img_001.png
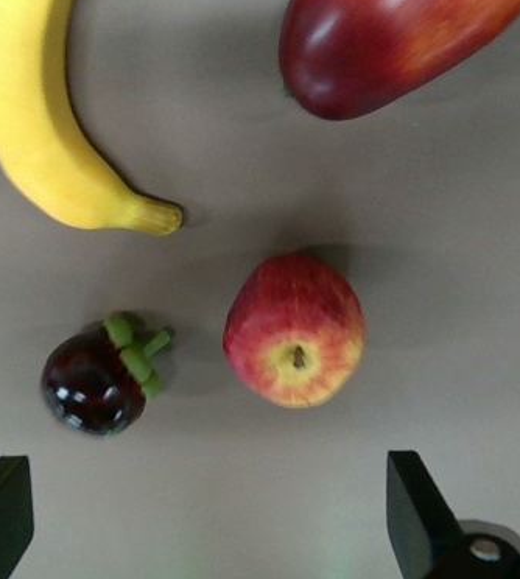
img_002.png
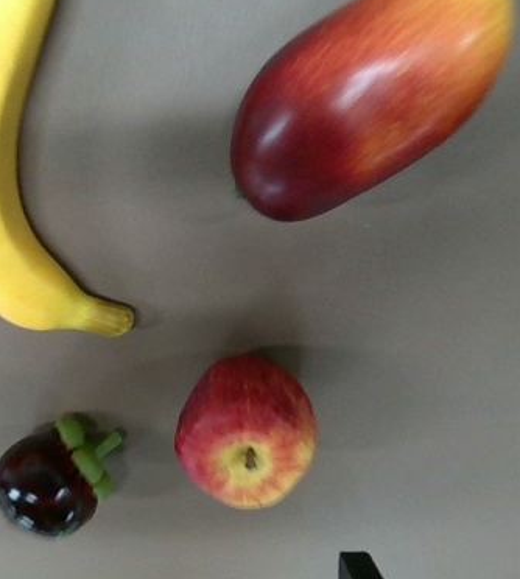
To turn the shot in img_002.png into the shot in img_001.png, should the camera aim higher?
no
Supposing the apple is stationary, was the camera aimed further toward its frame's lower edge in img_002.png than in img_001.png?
no
